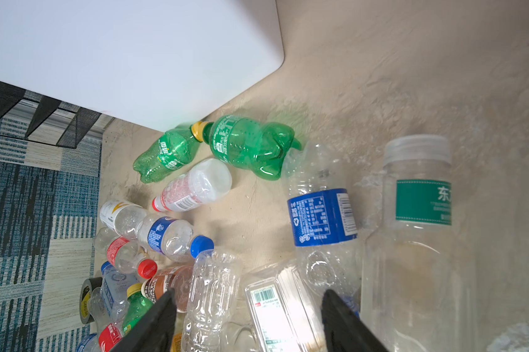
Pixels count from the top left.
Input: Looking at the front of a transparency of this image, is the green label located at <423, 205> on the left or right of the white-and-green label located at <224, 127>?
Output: right
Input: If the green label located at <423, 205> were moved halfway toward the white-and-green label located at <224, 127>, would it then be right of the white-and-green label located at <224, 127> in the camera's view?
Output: yes
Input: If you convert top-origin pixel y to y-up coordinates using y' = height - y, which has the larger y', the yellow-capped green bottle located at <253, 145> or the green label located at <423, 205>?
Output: the yellow-capped green bottle
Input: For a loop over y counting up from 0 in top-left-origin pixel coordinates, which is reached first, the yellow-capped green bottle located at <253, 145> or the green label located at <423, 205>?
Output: the yellow-capped green bottle
